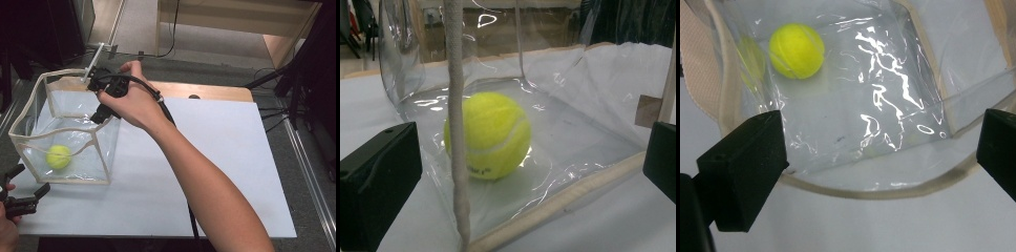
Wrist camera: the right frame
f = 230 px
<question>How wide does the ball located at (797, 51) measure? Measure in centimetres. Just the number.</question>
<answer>6.8</answer>
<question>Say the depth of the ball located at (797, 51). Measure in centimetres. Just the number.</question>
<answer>27.7</answer>
